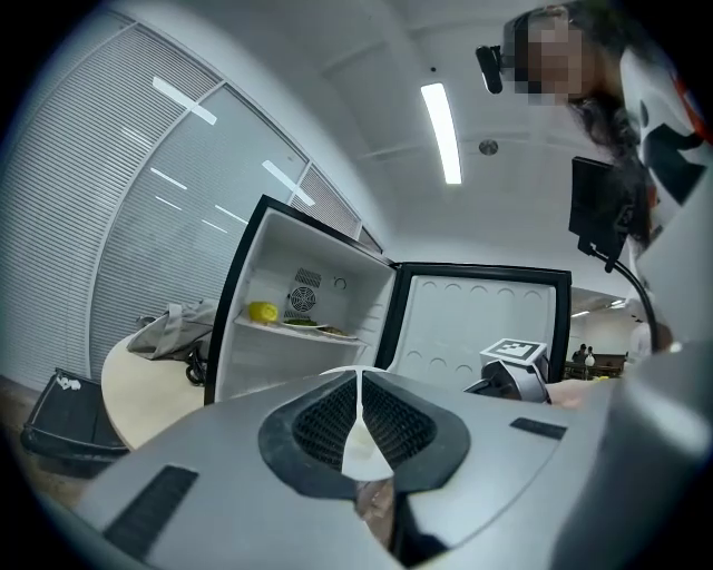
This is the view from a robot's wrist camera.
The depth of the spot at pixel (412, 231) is 3.02 m.
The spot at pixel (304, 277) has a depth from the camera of 0.55 m.
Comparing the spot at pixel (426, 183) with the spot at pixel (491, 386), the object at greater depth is the spot at pixel (426, 183).
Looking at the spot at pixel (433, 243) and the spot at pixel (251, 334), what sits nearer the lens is the spot at pixel (251, 334).
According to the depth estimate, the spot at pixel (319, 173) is 1.60 m from the camera.
